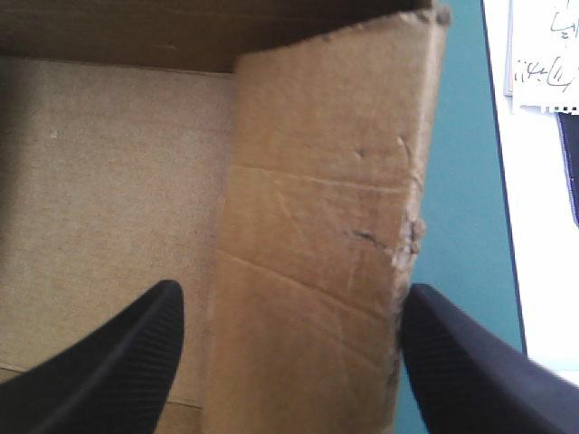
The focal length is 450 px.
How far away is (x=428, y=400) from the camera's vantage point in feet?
0.338

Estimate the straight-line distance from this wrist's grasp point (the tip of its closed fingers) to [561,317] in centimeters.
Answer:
22.4

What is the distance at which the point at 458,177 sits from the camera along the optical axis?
0.270 metres

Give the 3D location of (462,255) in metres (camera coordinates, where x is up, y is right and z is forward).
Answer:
(-0.034, 0.101, 0.260)

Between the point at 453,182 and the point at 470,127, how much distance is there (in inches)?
1.45

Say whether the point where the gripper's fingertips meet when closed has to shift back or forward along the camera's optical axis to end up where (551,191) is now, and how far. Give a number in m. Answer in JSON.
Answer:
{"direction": "forward", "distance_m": 0.162}

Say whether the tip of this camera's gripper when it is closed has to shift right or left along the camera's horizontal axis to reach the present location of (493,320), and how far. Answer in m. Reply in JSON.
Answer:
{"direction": "right", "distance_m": 0.113}

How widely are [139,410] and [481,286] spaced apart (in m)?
0.215

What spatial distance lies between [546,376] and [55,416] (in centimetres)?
7.8

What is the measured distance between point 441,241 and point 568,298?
87 millimetres

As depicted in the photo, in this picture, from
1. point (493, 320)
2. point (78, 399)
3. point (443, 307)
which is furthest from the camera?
point (493, 320)

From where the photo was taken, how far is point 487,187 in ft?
0.876

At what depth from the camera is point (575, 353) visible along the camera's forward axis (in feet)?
0.873

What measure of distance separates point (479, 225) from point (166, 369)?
0.210 m

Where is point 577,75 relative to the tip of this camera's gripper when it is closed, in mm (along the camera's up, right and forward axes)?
(108, 181, 162)

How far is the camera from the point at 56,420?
0.198ft

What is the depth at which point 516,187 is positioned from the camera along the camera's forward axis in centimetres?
28.6

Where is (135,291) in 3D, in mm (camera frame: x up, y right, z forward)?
(-54, -87, 255)

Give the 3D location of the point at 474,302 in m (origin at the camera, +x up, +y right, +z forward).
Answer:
(-0.060, 0.105, 0.254)

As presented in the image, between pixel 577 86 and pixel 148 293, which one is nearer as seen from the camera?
pixel 148 293

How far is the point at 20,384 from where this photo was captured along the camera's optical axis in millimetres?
71

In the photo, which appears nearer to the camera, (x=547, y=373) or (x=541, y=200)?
(x=547, y=373)

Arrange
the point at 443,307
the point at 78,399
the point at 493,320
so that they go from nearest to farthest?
the point at 78,399
the point at 443,307
the point at 493,320

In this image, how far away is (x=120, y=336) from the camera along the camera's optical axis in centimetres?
8.8

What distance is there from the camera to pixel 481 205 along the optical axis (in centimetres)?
26.5

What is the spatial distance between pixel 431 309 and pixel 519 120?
0.236 meters

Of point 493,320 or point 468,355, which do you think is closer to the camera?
point 468,355
